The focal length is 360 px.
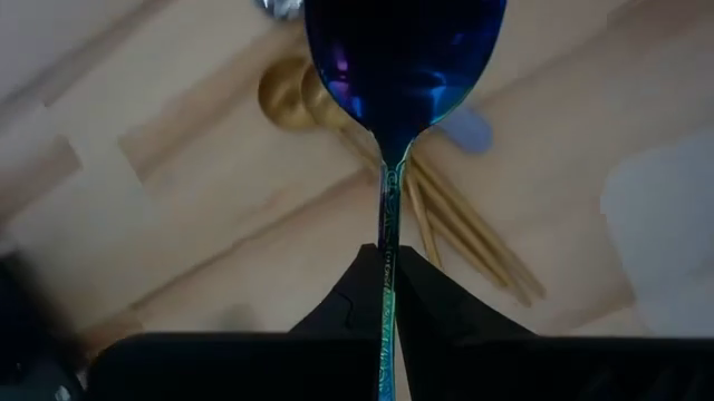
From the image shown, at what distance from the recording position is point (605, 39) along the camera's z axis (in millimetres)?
173

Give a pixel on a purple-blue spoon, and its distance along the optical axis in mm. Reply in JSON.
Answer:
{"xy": [403, 55], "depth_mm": 79}

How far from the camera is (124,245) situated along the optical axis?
230mm

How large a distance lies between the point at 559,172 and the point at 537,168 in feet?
0.037

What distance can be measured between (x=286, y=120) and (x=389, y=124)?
0.113 metres

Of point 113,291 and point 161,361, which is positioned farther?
point 113,291

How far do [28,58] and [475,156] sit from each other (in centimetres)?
27.0

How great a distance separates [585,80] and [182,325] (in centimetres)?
27.5

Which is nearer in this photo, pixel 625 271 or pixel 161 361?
pixel 161 361

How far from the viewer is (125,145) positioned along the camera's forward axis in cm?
21.7

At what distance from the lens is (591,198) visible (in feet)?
0.614

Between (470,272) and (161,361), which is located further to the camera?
(470,272)

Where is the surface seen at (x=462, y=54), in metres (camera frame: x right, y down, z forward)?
(0.022, -0.032, 0.077)

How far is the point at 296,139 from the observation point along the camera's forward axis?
7.97 inches

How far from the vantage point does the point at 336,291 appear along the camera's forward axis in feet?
0.246

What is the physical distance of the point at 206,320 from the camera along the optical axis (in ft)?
0.763

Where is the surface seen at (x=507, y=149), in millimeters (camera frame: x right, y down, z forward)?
(77, -28, 189)

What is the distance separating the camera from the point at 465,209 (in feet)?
0.643
